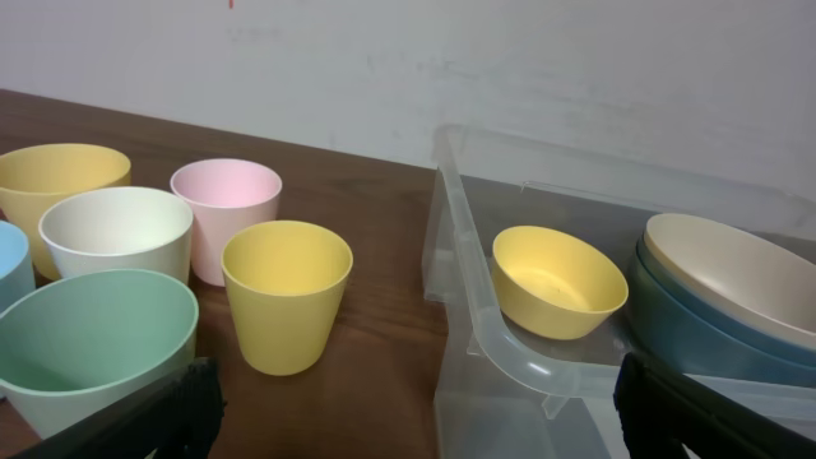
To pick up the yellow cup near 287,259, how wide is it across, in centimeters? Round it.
Something like 7 cm.
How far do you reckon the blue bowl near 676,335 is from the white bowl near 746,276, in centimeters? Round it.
It comes to 14 cm.
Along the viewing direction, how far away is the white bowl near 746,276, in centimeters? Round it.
39 cm, roughly.
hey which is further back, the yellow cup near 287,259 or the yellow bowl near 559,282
The yellow bowl, I'd say.
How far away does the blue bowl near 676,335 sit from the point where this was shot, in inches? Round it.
13 in, roughly.
